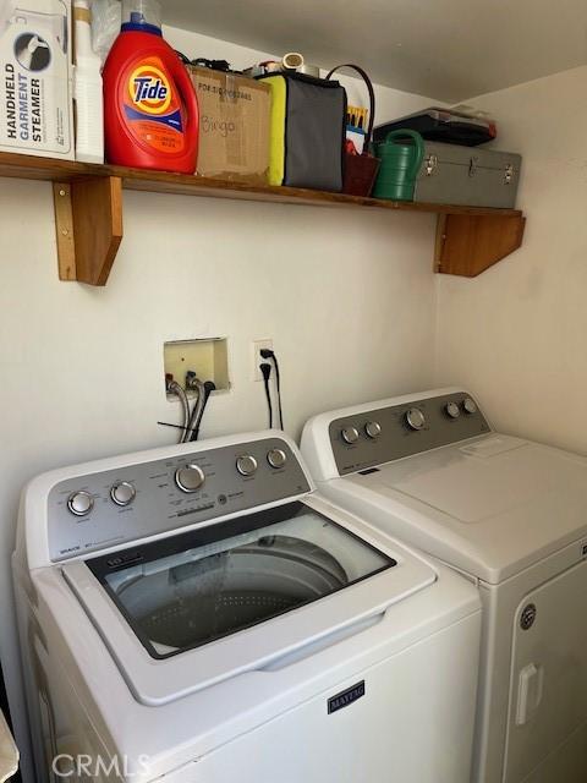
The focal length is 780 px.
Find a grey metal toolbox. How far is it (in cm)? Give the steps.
Location: (467, 176)
Edge pixels: (418, 174), (519, 179)
Size in pixels = √((519 - 418)² + (179 - 174)²) = 101 px
Actual size ≈ 27.7 cm
Distance from the camera = focal length · actual size / size in pixels = 780 · 27.7 / 101 = 213.9 cm
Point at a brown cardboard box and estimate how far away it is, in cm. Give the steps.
Location: (232, 126)
Edge pixels: (221, 71), (242, 181)
Size in pixels = √((242 - 221)² + (181 - 71)²) = 112 px
Actual size ≈ 24.5 cm
Distance from the camera = focal length · actual size / size in pixels = 780 · 24.5 / 112 = 170.6 cm
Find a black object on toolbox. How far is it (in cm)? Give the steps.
Location: (443, 127)
Edge pixels: (376, 127), (497, 131)
Size in pixels = √((497 - 376)² + (131 - 127)²) = 121 px
Actual size ≈ 33.0 cm
Distance from the camera = focal length · actual size / size in pixels = 780 · 33.0 / 121 = 212.7 cm
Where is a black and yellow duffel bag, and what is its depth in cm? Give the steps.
Location: (306, 131)
Edge pixels: (301, 74), (313, 189)
Size in pixels = √((313 - 301)² + (189 - 74)²) = 116 px
Actual size ≈ 26.3 cm
Distance from the camera = focal length · actual size / size in pixels = 780 · 26.3 / 116 = 176.8 cm
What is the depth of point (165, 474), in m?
1.77
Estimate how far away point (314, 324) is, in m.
2.24
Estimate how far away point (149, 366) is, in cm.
193.1
